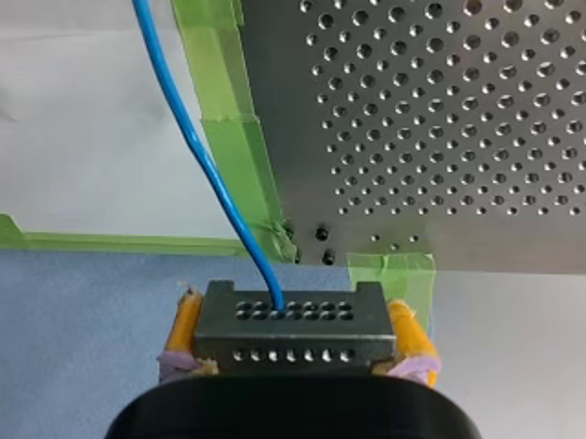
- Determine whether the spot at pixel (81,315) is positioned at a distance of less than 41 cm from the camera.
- No.
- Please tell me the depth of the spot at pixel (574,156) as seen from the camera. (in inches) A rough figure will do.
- Approximately 14 in.
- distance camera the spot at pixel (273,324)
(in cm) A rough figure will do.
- Approximately 12 cm.
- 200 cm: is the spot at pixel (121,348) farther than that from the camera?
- No.
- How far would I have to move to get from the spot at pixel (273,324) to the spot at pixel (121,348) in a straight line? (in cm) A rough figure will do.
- Approximately 60 cm.
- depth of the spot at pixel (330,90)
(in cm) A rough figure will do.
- Approximately 35 cm.
